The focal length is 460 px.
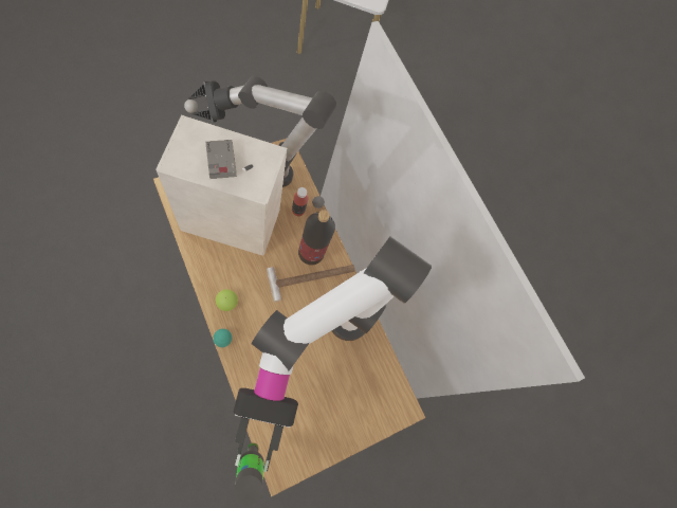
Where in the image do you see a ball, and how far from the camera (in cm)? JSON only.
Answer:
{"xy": [222, 338], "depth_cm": 134.3}

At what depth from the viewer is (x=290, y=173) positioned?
62.44 inches

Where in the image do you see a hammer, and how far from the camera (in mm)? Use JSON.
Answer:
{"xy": [302, 278], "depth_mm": 1478}

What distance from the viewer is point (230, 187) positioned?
1142 mm

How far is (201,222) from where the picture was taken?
1.372 metres

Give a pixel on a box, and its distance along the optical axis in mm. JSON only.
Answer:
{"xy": [220, 159], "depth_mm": 1132}

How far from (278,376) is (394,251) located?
15.42 inches

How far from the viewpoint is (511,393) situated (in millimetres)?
2247

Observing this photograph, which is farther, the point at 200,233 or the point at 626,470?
the point at 626,470

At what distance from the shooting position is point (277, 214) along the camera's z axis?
1.541 metres

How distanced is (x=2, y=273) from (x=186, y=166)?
147.4 centimetres

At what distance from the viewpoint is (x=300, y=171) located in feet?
5.361

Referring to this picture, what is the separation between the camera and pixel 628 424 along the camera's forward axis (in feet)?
7.535

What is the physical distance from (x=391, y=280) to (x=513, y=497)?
65.95 inches

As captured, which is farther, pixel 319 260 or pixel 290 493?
pixel 290 493

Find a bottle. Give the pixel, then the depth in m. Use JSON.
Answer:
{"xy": [299, 202], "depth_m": 1.481}

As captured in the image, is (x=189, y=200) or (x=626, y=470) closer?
(x=189, y=200)

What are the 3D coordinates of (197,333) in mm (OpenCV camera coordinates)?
(-652, 367, 2082)

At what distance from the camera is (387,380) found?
144.3cm

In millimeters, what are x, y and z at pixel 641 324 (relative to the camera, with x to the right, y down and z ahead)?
(1601, 372, 2495)

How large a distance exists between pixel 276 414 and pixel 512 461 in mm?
1555
